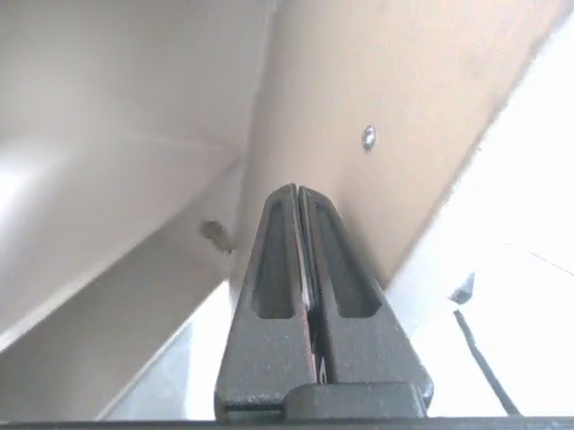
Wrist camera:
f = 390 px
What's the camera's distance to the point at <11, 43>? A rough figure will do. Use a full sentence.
Relative to the camera, the point at <11, 43> sits at a depth of 56 cm.
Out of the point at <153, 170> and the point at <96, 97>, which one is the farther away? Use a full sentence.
Looking at the point at <153, 170> and the point at <96, 97>, the one further back is the point at <96, 97>.
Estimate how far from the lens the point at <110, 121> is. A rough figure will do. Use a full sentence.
Relative to the camera, the point at <110, 121> sits at a depth of 49 cm.
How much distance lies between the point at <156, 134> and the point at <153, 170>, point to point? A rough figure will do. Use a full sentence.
The estimated distance from the point at <153, 170> to the point at <156, 134> is 7 cm.
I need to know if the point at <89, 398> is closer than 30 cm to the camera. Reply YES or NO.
NO.
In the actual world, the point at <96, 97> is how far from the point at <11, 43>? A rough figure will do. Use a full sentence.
The distance from the point at <96, 97> to the point at <11, 43> is 18 cm.
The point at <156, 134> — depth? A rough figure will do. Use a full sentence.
The point at <156, 134> appears at a camera distance of 49 cm.
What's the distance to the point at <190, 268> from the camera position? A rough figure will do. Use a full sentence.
Measured from the camera, the point at <190, 268> is 66 cm away.
